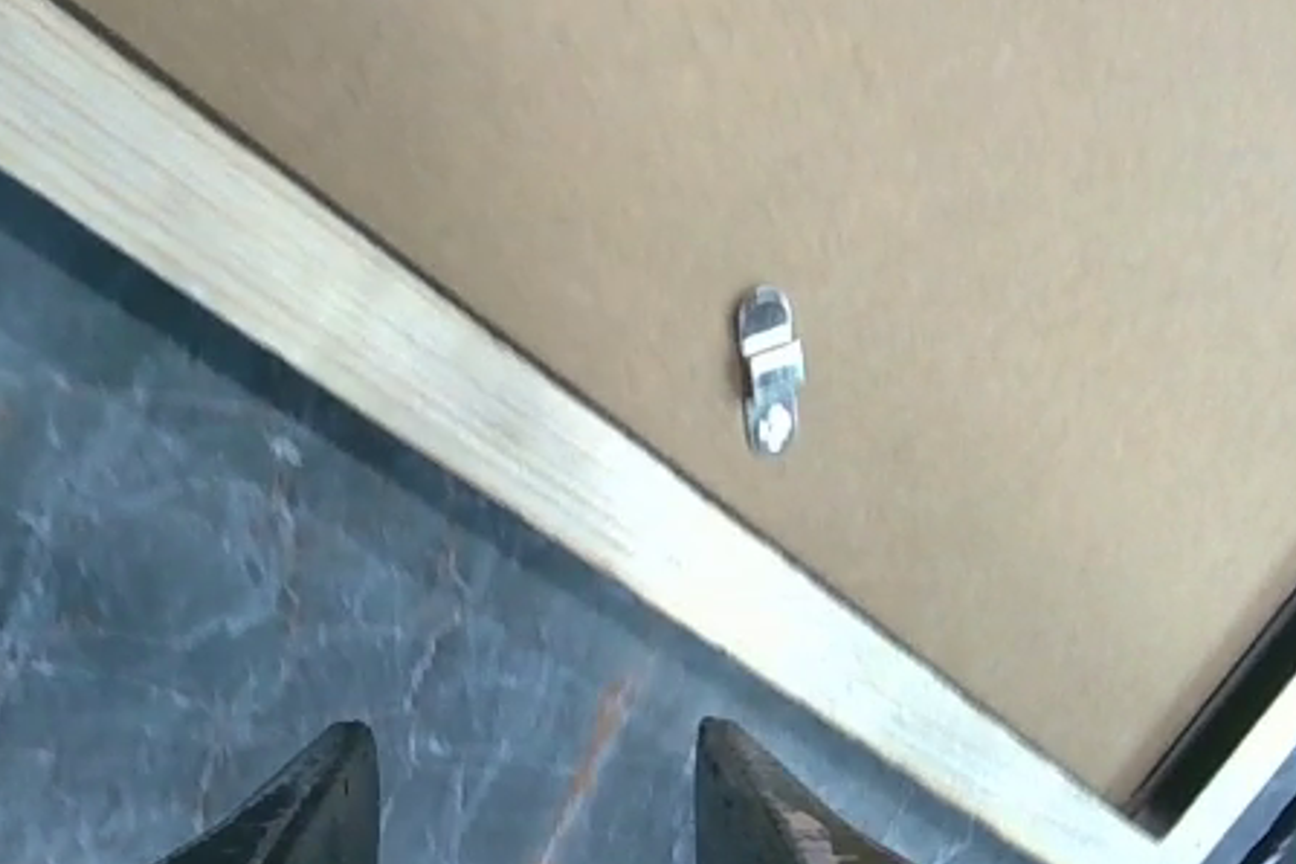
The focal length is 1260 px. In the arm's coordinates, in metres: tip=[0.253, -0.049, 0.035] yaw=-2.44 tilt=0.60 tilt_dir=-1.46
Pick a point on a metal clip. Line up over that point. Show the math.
Metal clip: pixel (761, 320)
Where the gripper would land: (455, 647)
Error right in the image ≈ 0.039 m
Error up in the image ≈ 0.044 m
Image right, in the arm's axes = (cos(yaw), sin(yaw)) = (cos(-2.44), sin(-2.44)) = (-0.764, -0.645)
Image up, in the arm's axes = (-sin(yaw), cos(yaw)) = (0.645, -0.764)
Move = error right × image right + error up × image up = 0.039 × (-0.764, -0.645) + 0.044 × (0.645, -0.764) = (-0.001, -0.059) m
New position = tip + move = (0.253, -0.049) + (-0.001, -0.059) = (0.252, -0.108) m
Distance to move = √((-0.001)² + (-0.059)²) = 0.059 m
Lined up to begin with (within 0.02 m)? 0.059 ≥ 0.02, so no
